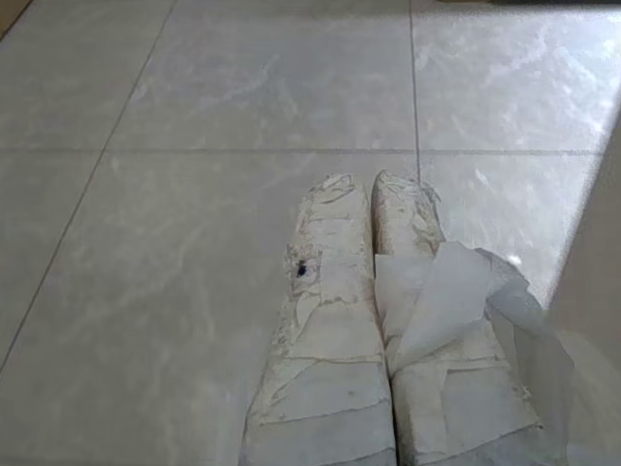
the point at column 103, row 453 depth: 79 centimeters
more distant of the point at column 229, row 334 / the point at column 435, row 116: The point at column 435, row 116
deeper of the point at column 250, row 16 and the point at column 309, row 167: The point at column 250, row 16
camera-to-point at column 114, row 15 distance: 158 centimeters
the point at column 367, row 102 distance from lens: 125 centimeters
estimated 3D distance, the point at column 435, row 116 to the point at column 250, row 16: 59 centimeters
